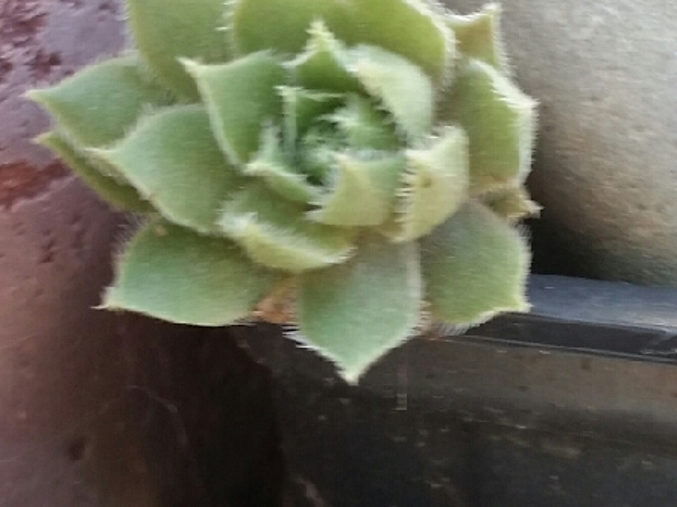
For the log: distance between the green leaf seen at (185, 278) and the surface at (257, 28), in meters?
0.017
Estimate, in the real 3D scene, the distance from the green succulent rosette seen at (304, 143) to the surface at (598, 500). (Unit: meters)
0.039
How far is the green succulent rosette from me, looking through this camera, in meters?
0.148
Tell me the distance from the viewpoint to the green leaf seen at (185, 278). (Unit: meters)
0.152
How far off is the surface at (598, 500) from whoever took this picture, in meters?
0.169
Can you tell if the surface at (556, 69) is more than 0.2 m away from the camera? Reply YES or NO.
NO
